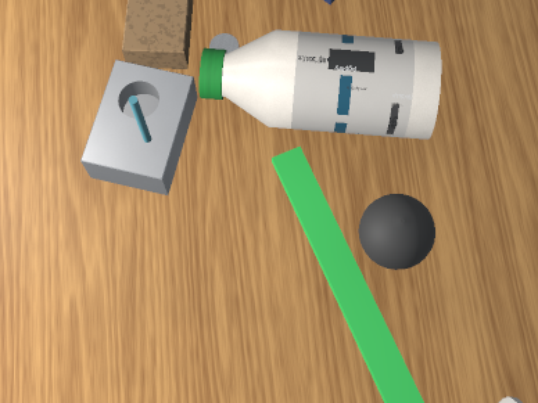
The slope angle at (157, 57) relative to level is 88°.
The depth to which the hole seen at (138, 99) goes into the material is 1.8 centimeters.
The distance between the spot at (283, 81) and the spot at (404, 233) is 10.7 centimeters.
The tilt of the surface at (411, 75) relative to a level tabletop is 11°.
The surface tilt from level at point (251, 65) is 32°.
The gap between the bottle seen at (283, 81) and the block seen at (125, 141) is 0.5 centimeters.
